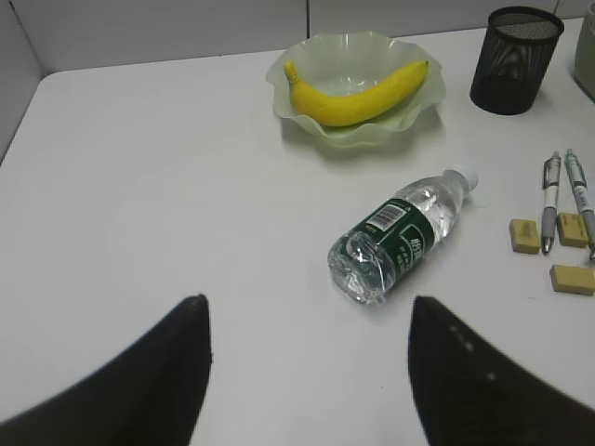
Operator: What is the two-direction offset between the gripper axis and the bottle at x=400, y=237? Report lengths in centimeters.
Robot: right by 8.0; down by 8.3
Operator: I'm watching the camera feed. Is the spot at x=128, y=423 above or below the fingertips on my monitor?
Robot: below
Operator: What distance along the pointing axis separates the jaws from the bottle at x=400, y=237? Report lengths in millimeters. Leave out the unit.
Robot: 243
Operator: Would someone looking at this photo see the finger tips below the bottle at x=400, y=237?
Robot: yes
